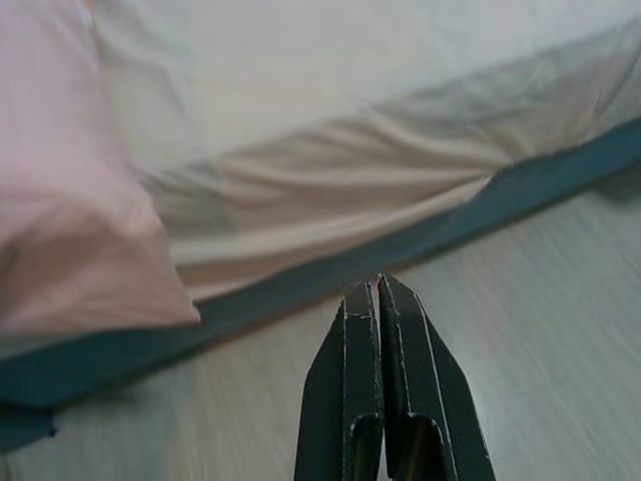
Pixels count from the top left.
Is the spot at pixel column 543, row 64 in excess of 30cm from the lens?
Yes
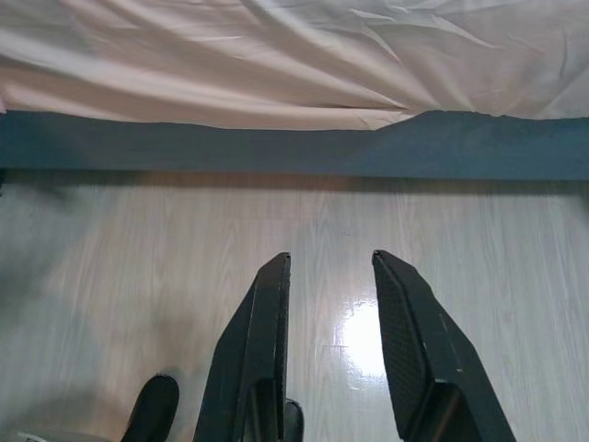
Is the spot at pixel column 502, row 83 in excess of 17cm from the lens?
Yes
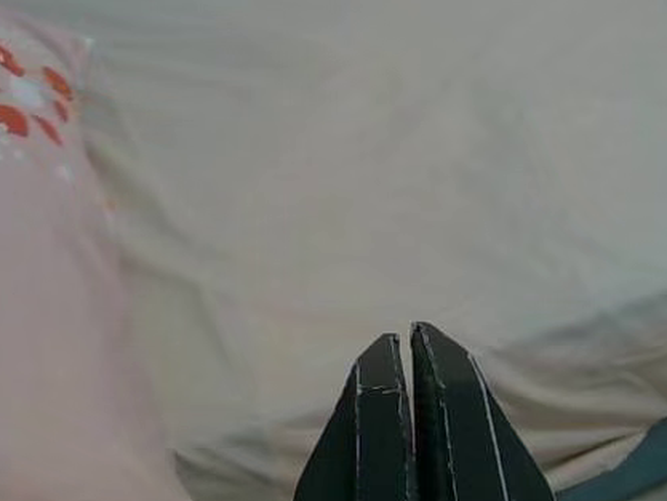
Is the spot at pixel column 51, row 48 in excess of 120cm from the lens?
No
